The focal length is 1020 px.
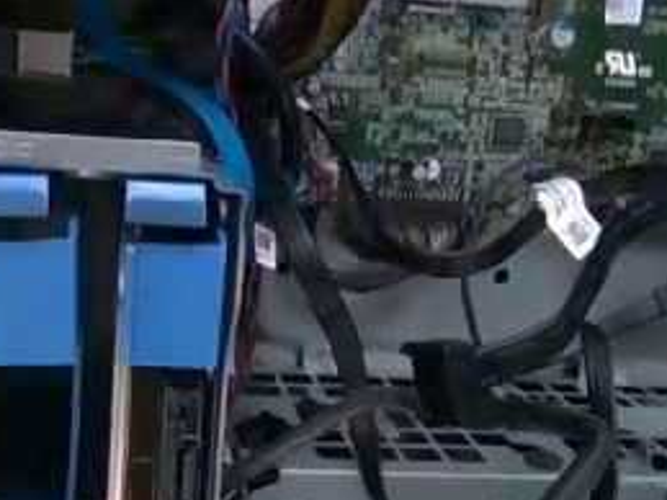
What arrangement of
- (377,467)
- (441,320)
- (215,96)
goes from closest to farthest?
1. (215,96)
2. (377,467)
3. (441,320)

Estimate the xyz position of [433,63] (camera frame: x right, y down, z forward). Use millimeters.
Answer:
(33, -62, 347)

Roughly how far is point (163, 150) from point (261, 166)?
0.183 ft

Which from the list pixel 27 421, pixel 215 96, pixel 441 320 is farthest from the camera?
pixel 441 320

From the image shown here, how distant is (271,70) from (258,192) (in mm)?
33

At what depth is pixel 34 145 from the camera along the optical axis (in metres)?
0.197

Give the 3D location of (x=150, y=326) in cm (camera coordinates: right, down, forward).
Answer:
(-3.8, 1.6, 20.8)

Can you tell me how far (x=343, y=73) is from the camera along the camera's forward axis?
342 mm

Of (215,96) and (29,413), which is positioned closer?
(215,96)

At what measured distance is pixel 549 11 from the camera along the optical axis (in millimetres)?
350

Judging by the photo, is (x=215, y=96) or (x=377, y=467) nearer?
(x=215, y=96)

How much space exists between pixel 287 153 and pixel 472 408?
117mm

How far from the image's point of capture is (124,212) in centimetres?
20.1

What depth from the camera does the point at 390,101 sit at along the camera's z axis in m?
0.347

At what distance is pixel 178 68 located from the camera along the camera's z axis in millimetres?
267

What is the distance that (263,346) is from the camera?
36.9 centimetres

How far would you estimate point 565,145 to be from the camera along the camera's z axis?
364mm

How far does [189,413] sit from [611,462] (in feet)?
0.467

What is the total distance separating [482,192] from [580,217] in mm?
101

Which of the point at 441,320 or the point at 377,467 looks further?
the point at 441,320

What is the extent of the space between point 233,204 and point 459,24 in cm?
16.1

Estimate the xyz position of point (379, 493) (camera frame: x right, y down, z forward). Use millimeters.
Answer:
(12, 68, 286)

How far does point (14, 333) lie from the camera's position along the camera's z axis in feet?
0.665
